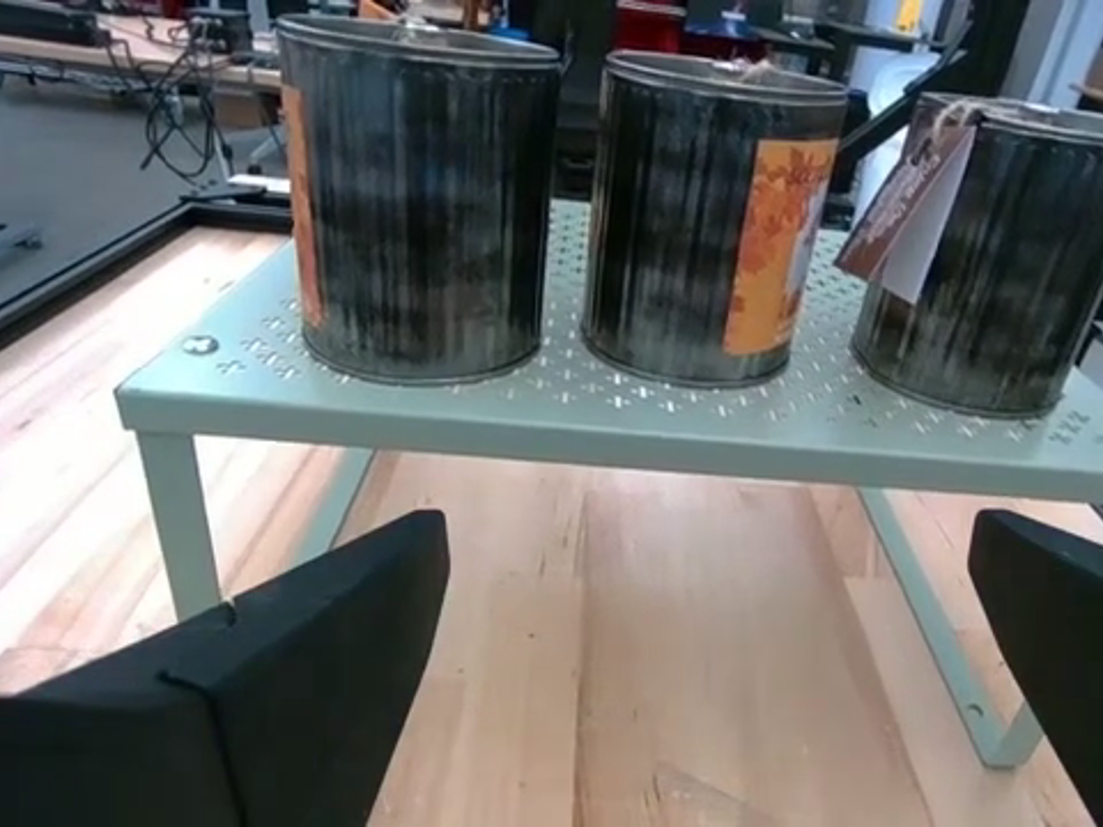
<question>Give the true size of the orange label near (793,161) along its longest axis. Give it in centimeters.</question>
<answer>6.6 cm</answer>
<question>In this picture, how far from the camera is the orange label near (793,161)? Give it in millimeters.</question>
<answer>211 mm</answer>
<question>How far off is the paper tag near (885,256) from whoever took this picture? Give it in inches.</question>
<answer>9.5 in</answer>
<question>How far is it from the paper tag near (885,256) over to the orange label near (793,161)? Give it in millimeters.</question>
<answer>51 mm</answer>
